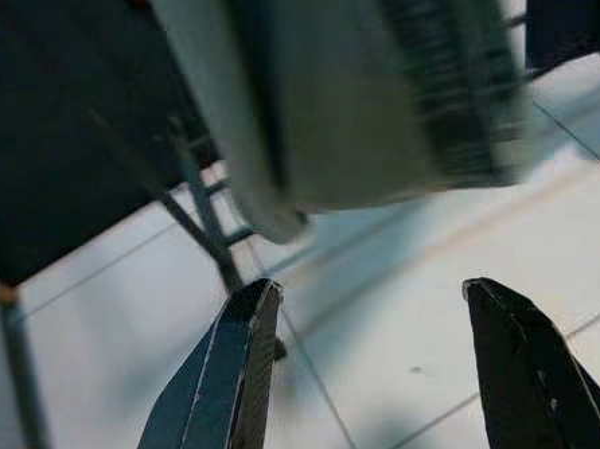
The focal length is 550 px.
viewer distance to the spot at pixel (26, 369) = 0.90 m
the spot at pixel (540, 378) range from camera = 0.07 m
the spot at pixel (518, 233) ↔ the spot at pixel (214, 387) distance = 0.76 m
